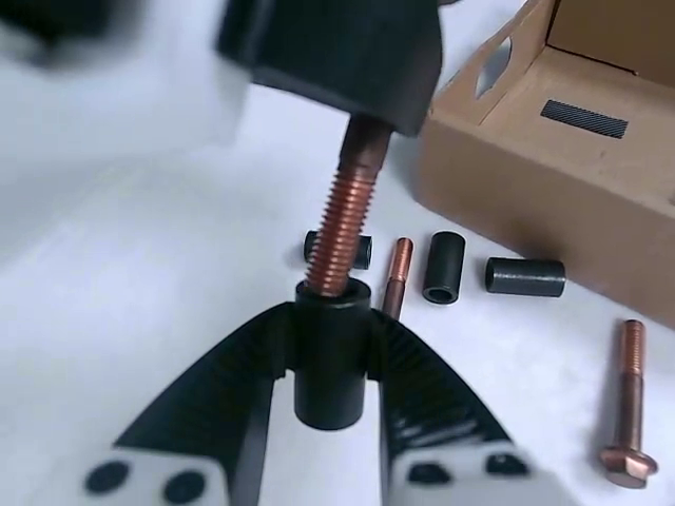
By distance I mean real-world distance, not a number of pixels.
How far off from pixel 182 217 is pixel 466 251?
0.538ft

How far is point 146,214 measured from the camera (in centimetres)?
28.4

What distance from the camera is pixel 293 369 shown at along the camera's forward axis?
13.2 centimetres

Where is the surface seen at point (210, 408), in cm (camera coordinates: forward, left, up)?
(9.2, 2.6, -3.0)

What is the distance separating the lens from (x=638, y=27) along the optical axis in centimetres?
30.0

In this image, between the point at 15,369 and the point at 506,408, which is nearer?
the point at 506,408

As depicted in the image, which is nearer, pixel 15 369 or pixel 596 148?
pixel 15 369

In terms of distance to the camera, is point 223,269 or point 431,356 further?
point 223,269

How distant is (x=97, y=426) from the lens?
0.696 ft

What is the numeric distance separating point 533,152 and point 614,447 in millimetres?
122

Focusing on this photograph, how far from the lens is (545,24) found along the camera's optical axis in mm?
330

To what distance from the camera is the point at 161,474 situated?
74 millimetres

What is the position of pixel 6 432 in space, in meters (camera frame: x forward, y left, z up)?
(0.212, 0.153, -0.081)

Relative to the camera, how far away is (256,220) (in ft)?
0.903

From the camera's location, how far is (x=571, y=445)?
0.640ft

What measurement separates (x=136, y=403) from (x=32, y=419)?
4.8 centimetres

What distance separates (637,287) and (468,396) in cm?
16.0
